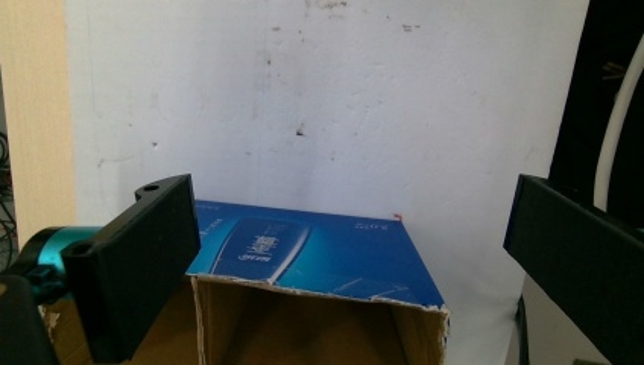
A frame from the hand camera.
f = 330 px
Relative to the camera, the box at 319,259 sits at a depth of 235mm.
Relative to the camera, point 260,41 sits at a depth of 324mm.
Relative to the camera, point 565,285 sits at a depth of 79mm.
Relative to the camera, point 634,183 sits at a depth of 381mm.
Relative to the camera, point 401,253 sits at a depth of 261mm.
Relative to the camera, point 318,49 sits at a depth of 323mm.
